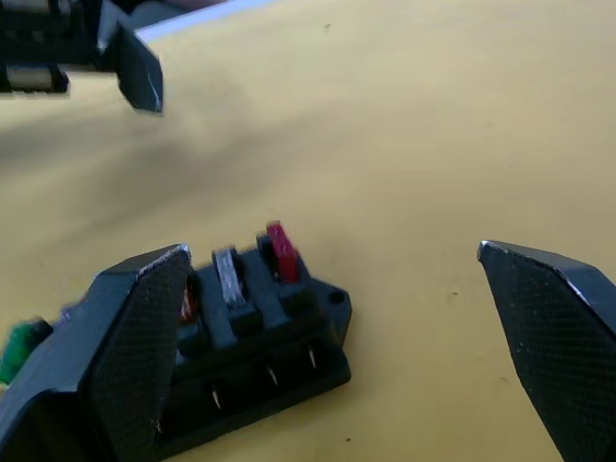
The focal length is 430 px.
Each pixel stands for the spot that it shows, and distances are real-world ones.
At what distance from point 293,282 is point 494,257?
5.6cm

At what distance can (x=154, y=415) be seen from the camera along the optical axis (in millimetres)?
79

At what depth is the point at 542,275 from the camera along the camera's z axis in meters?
0.080

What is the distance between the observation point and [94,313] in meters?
0.066

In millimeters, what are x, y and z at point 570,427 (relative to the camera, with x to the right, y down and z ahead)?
(45, 33, 74)

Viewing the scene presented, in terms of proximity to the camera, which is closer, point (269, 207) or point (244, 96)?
point (269, 207)

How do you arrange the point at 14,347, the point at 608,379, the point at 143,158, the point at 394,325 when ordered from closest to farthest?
the point at 608,379, the point at 14,347, the point at 394,325, the point at 143,158

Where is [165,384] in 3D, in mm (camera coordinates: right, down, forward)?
(-29, 31, 86)

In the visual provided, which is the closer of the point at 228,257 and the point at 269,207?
the point at 228,257

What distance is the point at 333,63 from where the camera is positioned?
0.326 m

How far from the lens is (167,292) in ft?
0.294

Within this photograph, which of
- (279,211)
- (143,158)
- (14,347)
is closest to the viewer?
(14,347)

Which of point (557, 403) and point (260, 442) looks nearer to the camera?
point (557, 403)

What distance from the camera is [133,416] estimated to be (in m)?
0.069

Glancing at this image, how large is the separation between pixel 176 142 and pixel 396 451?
0.738ft

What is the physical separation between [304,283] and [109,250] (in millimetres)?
125

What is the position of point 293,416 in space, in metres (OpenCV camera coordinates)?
(-0.004, 0.057, 0.133)

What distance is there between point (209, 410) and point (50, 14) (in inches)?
7.98

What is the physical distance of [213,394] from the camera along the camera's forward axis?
0.125 meters

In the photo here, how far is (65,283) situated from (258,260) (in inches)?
4.38

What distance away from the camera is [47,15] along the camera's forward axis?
0.665 ft

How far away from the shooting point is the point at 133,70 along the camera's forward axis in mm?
212

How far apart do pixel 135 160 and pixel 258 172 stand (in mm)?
91
